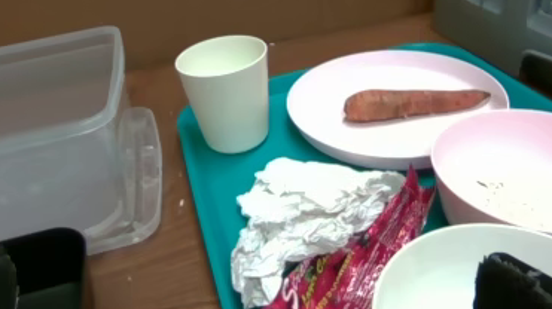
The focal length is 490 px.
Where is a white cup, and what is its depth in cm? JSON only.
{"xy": [240, 82], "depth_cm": 37.0}
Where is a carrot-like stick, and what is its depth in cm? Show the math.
Position in the image: (375, 106)
Endpoints: (345, 106), (479, 104)
Apparent span = sqrt((479 - 345)^2 + (106 - 104)^2) = 134 px
Actual span ≈ 11.6 cm
Distance = focal length * actual span / apparent span = 490 * 11.6 / 134 = 42.4 cm
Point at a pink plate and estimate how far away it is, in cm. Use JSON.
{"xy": [386, 144], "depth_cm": 39.3}
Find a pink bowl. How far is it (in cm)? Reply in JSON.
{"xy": [502, 143], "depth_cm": 34.0}
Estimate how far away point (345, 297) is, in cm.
24.7
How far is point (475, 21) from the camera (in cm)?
51.7
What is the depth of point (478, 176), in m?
0.333
